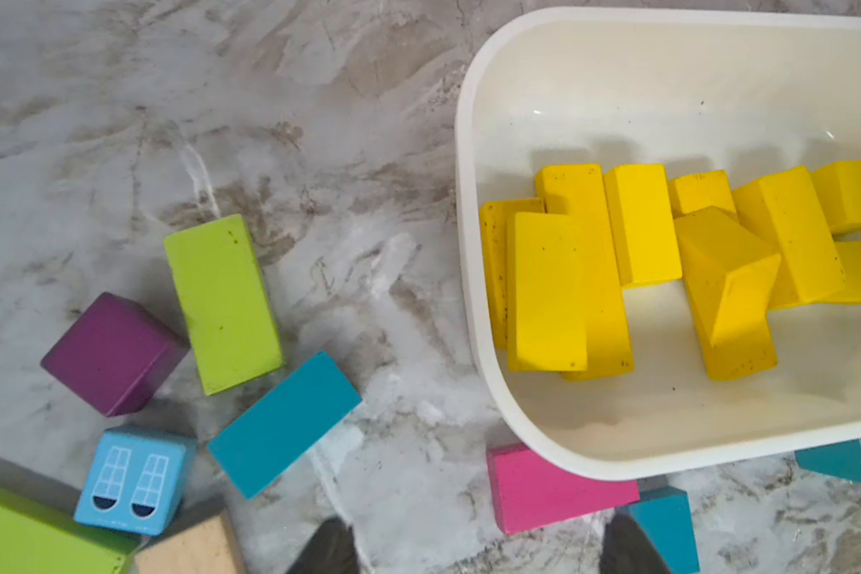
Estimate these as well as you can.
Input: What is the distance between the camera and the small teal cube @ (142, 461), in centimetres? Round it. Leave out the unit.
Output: 20
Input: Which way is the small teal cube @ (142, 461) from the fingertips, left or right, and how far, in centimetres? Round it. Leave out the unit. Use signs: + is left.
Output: 12
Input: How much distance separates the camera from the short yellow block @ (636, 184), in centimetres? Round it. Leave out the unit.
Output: 25
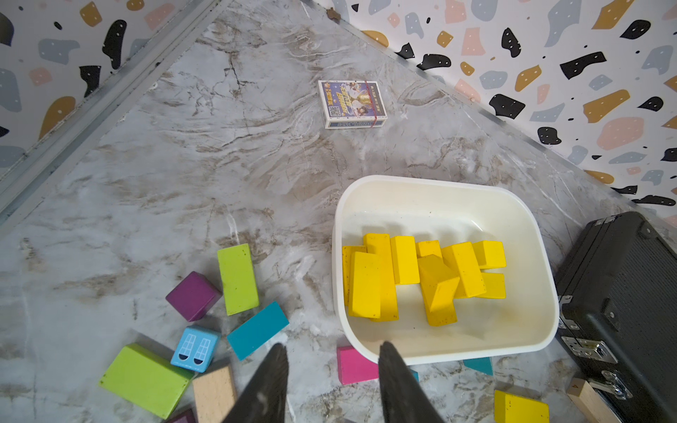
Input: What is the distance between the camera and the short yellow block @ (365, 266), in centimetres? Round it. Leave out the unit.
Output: 24
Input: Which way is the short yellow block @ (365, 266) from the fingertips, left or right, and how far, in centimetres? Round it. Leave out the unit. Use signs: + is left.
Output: -3
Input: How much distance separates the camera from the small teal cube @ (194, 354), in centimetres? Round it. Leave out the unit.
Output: 20
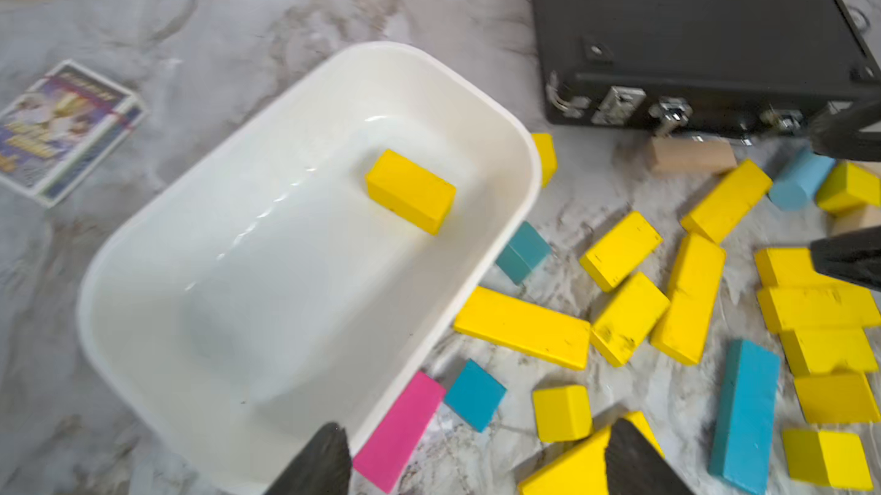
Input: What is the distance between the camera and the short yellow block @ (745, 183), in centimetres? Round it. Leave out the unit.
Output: 35
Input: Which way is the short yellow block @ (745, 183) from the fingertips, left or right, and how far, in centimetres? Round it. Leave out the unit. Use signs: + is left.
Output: -23
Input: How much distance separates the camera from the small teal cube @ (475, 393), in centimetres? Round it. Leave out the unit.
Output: 25
